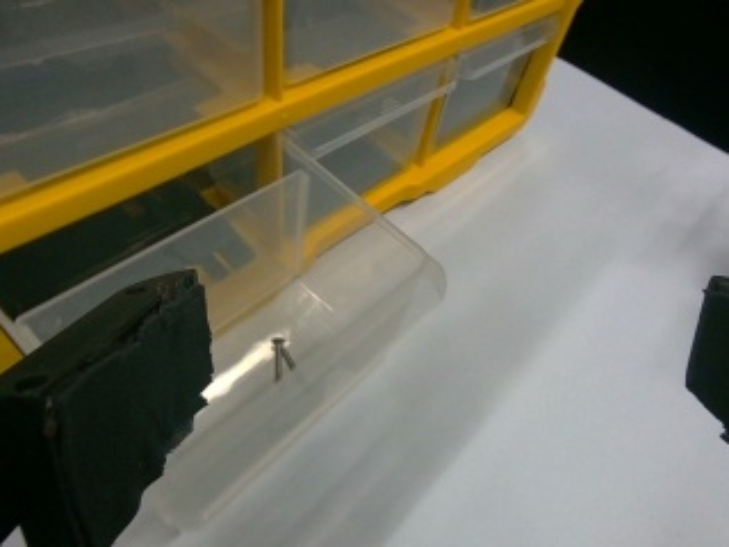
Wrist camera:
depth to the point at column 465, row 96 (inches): 12.8
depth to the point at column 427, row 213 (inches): 13.6
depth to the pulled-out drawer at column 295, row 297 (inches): 11.3
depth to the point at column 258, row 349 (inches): 10.4
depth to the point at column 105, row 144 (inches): 6.4
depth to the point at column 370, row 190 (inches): 12.3
